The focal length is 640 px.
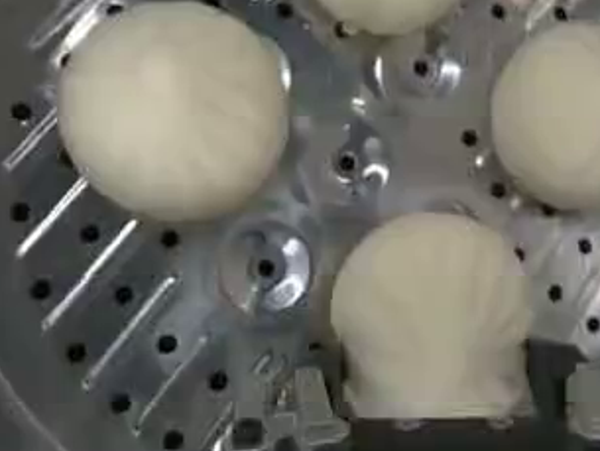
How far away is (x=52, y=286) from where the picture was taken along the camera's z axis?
0.242 metres

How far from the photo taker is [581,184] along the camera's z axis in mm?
235

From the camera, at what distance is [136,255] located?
245 millimetres

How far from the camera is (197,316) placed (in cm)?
24.5

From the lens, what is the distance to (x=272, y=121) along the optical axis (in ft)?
0.724

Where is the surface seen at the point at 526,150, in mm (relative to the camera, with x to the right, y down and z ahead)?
(89, -29, 242)

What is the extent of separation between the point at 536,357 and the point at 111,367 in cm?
14.7

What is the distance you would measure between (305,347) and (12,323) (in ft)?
0.328

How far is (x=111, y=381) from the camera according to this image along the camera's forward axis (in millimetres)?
240

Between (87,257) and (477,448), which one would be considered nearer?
(477,448)

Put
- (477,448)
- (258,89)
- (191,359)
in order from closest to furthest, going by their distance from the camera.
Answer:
1. (477,448)
2. (258,89)
3. (191,359)

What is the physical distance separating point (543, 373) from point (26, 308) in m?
0.174

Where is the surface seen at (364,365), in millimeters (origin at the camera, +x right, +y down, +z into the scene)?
(20, 41, 191)

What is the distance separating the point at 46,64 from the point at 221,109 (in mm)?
82

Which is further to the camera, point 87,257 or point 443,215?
point 87,257

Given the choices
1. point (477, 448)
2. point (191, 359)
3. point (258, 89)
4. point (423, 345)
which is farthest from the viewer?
point (191, 359)

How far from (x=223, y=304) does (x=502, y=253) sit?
0.348 feet

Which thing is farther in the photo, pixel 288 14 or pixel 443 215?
pixel 288 14

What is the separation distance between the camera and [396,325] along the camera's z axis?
18.8 cm

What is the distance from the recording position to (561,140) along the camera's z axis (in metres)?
0.231

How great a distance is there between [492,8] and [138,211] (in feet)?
0.539

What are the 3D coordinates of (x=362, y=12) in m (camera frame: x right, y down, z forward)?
(0.024, -0.079, 0.236)

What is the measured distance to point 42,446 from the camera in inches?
8.97
